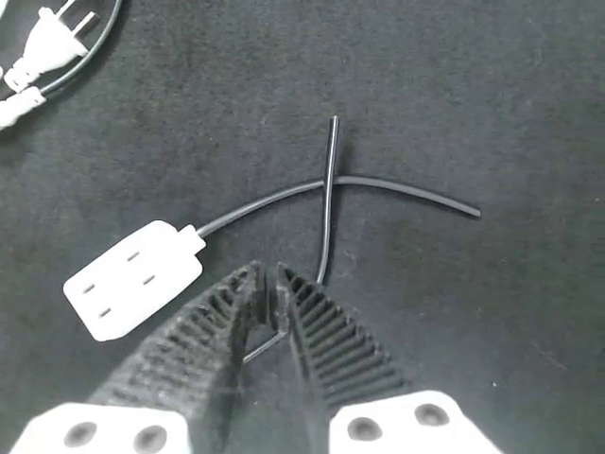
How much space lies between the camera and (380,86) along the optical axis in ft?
0.63

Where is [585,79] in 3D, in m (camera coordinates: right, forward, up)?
(0.127, 0.189, 0.062)

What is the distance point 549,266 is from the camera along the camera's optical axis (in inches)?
7.18

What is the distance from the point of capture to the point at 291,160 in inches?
7.58

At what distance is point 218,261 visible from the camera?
7.48 inches

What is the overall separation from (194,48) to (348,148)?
8.5 cm

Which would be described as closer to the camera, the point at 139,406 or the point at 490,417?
the point at 139,406

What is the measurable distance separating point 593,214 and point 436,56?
3.77 inches

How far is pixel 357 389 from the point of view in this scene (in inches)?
3.38

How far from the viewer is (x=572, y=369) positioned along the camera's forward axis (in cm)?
17.8

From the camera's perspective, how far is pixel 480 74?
0.19m

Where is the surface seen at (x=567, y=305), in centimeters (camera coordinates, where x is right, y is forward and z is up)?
(11.3, 18.0, -3.6)

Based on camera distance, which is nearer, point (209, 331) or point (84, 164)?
point (209, 331)

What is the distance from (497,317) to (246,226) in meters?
0.11

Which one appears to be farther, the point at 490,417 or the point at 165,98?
the point at 165,98

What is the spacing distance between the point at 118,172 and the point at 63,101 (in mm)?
44

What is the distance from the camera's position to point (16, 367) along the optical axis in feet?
0.62

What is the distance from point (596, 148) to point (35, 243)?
25.1 cm

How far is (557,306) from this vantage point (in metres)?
0.18

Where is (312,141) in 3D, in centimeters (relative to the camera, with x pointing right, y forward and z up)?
(0.7, 19.3, 3.6)

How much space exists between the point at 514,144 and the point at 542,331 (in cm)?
8.0

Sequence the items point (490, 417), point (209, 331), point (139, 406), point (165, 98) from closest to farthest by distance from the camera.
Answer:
point (139, 406)
point (209, 331)
point (490, 417)
point (165, 98)

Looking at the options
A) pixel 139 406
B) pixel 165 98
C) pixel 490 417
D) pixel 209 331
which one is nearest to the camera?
pixel 139 406
